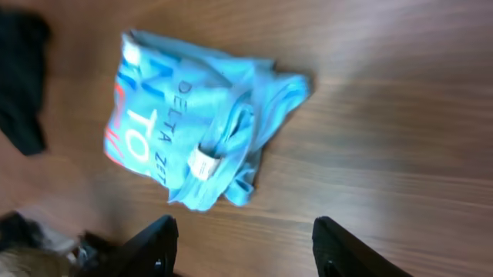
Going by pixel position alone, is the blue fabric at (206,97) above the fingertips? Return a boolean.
True.
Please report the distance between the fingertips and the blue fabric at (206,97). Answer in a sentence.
Measured from the fingertips, the blue fabric at (206,97) is 169 millimeters away.
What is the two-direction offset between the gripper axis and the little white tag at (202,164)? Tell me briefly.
Shift 41 millimeters to the left and 53 millimeters down.
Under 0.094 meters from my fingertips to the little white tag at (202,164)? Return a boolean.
false
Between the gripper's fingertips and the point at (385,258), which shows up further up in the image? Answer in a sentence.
In the image, the gripper's fingertips appear further up.
